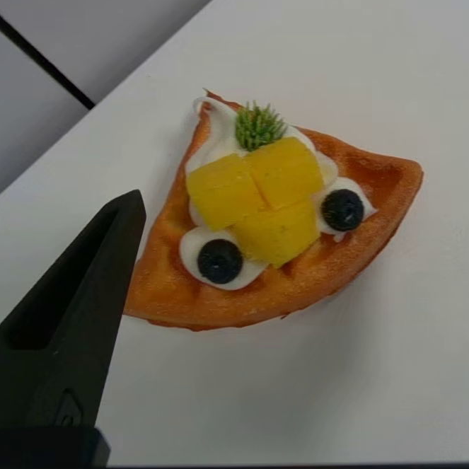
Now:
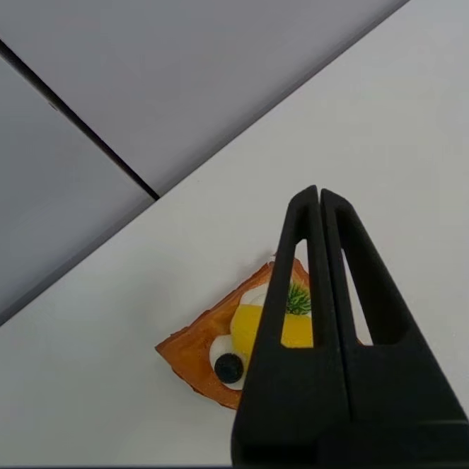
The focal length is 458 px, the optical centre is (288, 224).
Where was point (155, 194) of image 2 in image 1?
[89, 101]
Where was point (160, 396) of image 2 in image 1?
[117, 381]
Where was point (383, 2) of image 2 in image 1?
out of view
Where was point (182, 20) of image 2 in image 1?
out of view
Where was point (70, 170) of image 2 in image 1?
out of view
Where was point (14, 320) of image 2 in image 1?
out of view
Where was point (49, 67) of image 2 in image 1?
out of view
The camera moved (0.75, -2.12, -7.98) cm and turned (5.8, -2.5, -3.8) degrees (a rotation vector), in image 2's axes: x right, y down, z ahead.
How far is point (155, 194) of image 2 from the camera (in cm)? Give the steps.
Match in image 1: (89, 101)
Lens distortion: small
Corrected for the turn = (89, 101) rotated by (-5.8, 2.5, 3.8) degrees = (123, 140)
Shift in y = 140 − 194 = -54 px
Pixels from centre = 140 − 224 = -84 px
Depth = (focal length × move down − pixels from centre × move ahead) / shift = (458 × (-2.12) − (-84) × (-7.98)) / (-54) = (-970.96 − 670.32) / (-54) = -1641.28 / (-54) = 30.4 cm
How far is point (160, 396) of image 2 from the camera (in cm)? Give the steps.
Match in image 1: (117, 381)
Lens distortion: small
Corrected for the turn = (117, 381) rotated by (-5.8, 2.5, 3.8) degrees = (121, 420)
Shift in x = 121 − 160 = -39 px
Pixels from centre = 121 − 288 = -167 px
Depth = (focal length × move right − pixels from centre × move ahead) / shift = (458 × 0.75 − (-167) × (-7.98)) / (-39) = (343.5 − 1332.66) / (-39) = -989.16 / (-39) = 25.4 cm
